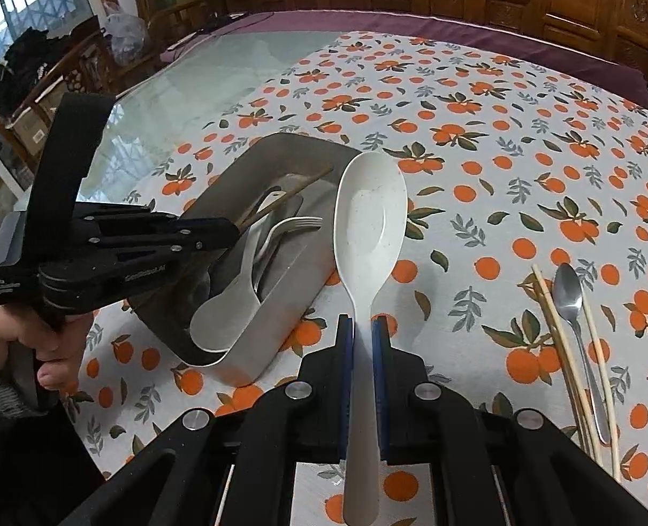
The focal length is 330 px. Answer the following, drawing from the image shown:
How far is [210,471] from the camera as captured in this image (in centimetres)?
6.3

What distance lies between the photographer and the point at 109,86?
122.5cm

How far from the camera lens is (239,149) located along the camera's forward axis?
0.393m

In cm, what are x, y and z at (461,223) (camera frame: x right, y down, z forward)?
(11.8, -3.4, 26.5)

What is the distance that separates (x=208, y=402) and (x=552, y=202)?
348 mm

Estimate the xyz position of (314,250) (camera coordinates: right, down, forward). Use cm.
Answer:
(-0.7, -0.8, 22.4)

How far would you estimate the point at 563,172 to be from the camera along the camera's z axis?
27.3 centimetres

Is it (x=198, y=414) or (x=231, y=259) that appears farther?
(x=231, y=259)

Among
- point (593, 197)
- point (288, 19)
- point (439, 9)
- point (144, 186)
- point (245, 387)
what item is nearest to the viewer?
point (245, 387)

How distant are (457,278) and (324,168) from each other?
0.159m

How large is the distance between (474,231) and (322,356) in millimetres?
210

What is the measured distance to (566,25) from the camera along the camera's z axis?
645mm

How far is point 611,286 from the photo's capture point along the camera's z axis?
197 mm

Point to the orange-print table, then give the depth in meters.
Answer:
(523, 140), 0.309 meters

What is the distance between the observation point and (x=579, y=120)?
316mm

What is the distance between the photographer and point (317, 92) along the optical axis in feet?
1.446

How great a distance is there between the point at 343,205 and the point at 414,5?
1.291 m

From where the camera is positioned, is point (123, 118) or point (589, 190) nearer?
point (589, 190)
